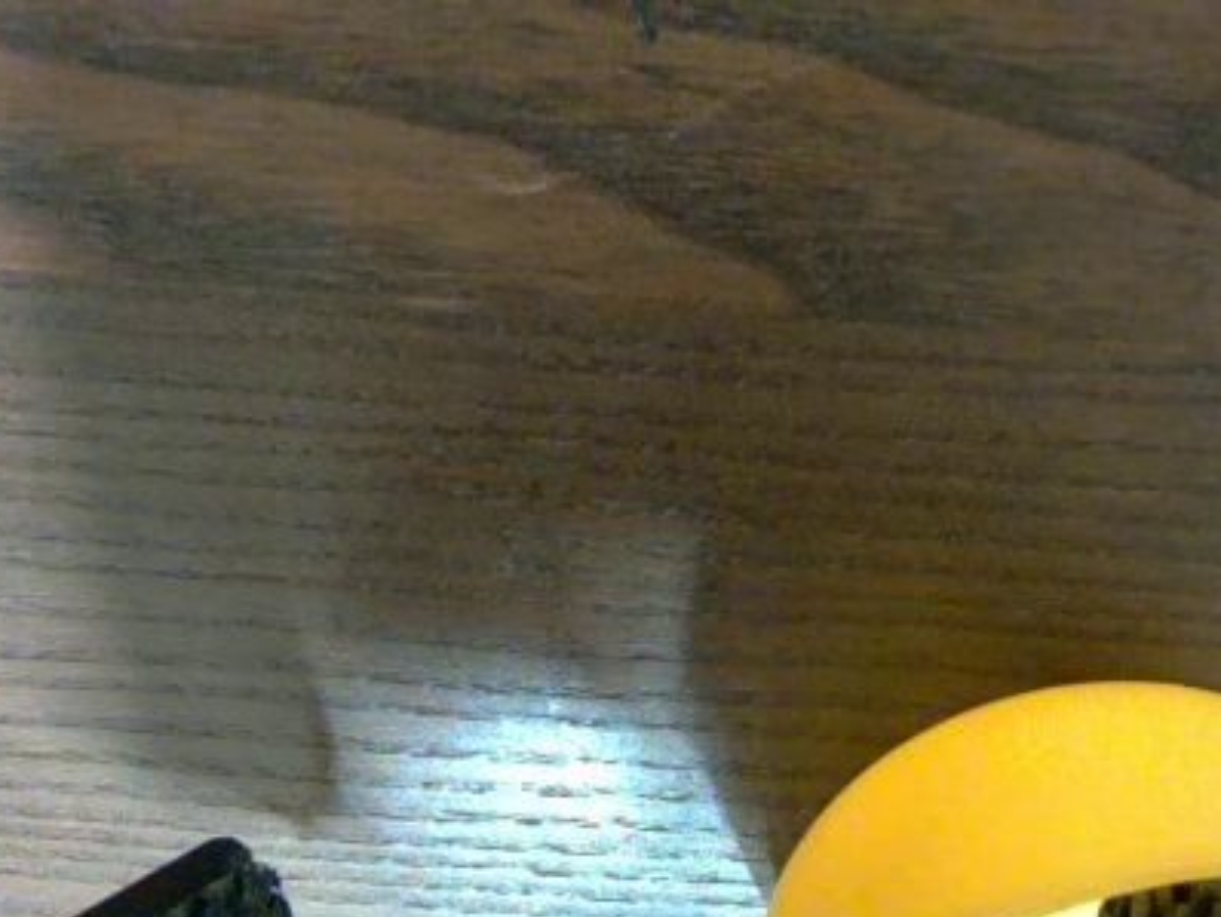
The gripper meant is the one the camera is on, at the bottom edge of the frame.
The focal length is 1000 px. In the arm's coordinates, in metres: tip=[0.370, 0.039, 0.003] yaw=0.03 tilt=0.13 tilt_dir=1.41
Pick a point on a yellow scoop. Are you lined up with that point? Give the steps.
Yellow scoop: at (1059, 829)
Going straight down, the gripper lands at: (689, 820)
Gap right in the image ≈ 0.028 m
Gap up in the image ≈ 0.019 m
Image right, in the arm's axes = (cos(yaw), sin(yaw)) = (cos(0.03), sin(0.03)) = (1.000, 0.030)
Image up, in the arm's axes = (-sin(yaw), cos(yaw)) = (-0.030, 1.000)
Move = gap right × image right + gap up × image up = 0.028 × (1.000, 0.030) + 0.019 × (-0.030, 1.000) = (0.027, 0.020) m
New position = tip + move = (0.370, 0.039) + (0.027, 0.020) = (0.397, 0.059) m
Distance to move = √(0.027² + 0.020²) = 0.034 m
Lined up (within 0.02 m)? 0.034 ≥ 0.02, so no
